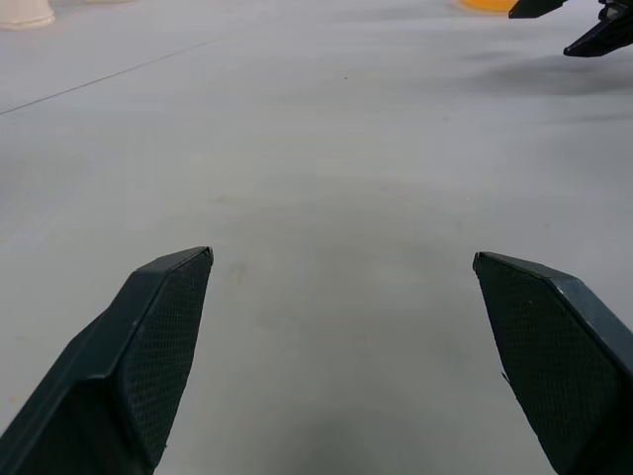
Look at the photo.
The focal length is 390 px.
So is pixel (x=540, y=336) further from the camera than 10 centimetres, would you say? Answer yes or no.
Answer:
No.
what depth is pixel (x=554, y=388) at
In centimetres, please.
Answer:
6.9 centimetres.
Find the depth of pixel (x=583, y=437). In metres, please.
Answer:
0.062 metres.
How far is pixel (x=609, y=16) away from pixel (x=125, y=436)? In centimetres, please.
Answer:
37.1 centimetres.
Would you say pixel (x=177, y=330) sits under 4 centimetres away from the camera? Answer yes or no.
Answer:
No.
